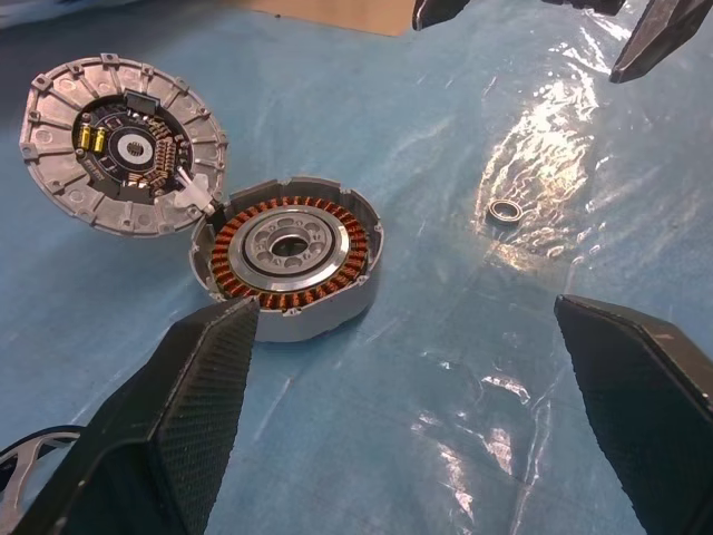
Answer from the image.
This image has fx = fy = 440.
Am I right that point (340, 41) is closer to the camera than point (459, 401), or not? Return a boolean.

False

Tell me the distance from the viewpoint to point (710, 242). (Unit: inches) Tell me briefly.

Approximately 10.2 in.

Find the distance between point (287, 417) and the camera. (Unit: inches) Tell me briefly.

Depth: 7.4 in.

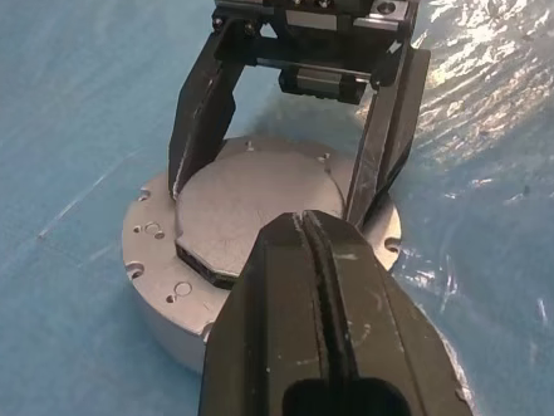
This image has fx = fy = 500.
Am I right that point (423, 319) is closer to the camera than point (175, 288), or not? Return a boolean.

True

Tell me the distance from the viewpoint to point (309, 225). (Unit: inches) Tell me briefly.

Approximately 3.5 in.

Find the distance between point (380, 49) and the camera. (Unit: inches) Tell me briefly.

Depth: 7.5 in.

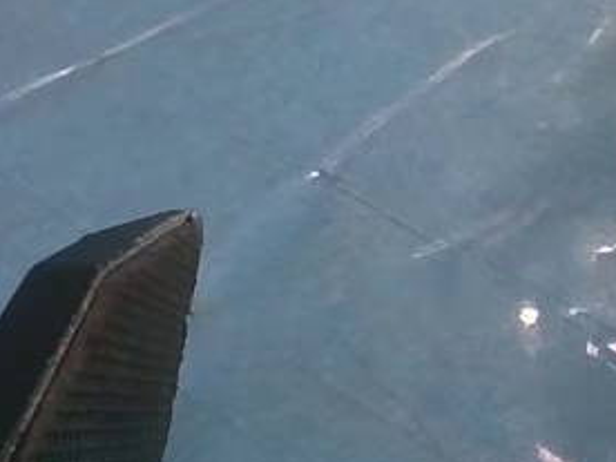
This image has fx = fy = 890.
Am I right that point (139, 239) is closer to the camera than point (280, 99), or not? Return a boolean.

True

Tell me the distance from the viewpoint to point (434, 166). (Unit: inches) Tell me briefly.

Approximately 7.0 in.

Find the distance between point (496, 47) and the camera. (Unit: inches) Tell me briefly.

Depth: 8.1 in.

